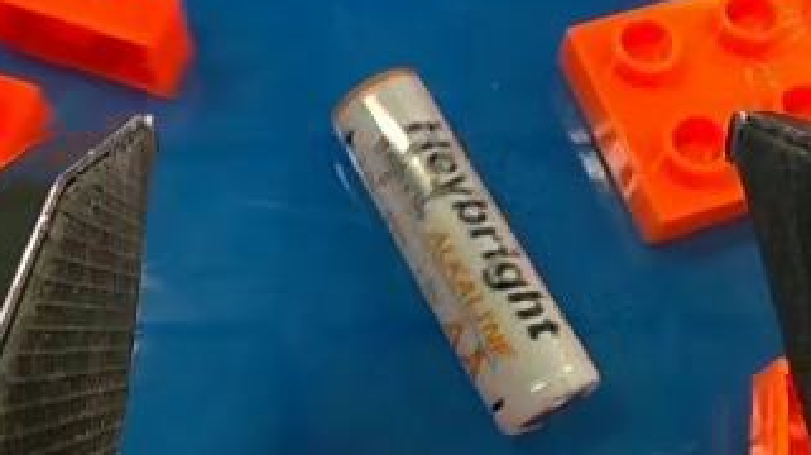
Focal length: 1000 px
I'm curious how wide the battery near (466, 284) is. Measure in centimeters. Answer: Roughly 1.4 centimeters
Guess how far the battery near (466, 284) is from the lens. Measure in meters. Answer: Roughly 0.129 meters
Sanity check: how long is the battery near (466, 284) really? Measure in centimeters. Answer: Roughly 5.0 centimeters
